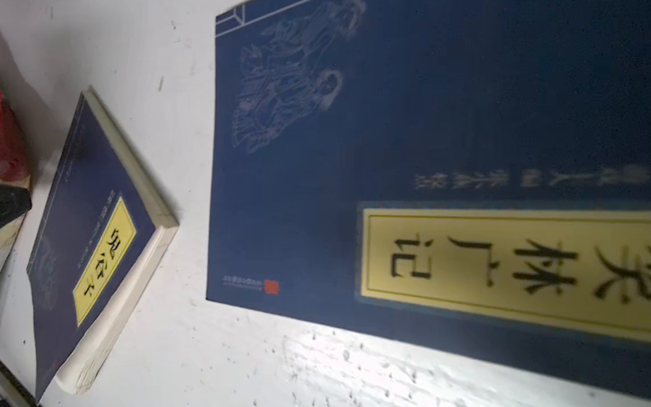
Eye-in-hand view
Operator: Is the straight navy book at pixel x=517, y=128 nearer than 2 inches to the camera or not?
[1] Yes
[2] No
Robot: 2
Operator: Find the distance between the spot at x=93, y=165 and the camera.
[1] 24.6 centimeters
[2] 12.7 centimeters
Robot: 1
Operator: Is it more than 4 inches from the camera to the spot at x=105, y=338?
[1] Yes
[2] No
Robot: 1
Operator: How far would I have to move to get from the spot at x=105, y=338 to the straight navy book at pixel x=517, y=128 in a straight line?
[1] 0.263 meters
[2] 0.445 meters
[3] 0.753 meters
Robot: 1
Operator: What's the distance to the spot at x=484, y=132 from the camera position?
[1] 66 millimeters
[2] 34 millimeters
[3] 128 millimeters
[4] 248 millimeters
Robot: 3
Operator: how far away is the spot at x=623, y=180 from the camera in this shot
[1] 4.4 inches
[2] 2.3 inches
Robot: 1
